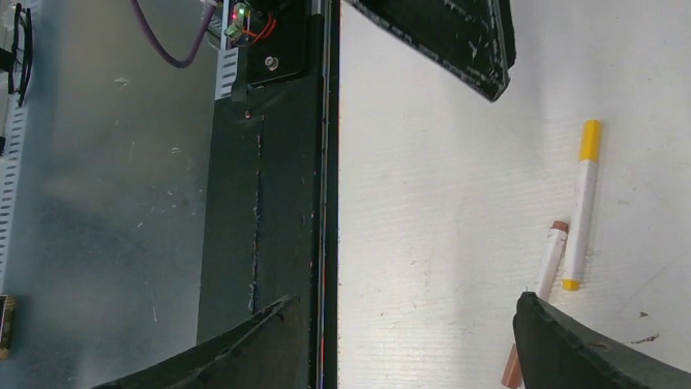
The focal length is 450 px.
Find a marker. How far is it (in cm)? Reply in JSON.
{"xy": [590, 150], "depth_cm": 31.5}
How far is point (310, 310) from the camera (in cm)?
39.1
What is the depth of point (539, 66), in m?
0.347
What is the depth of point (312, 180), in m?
0.409
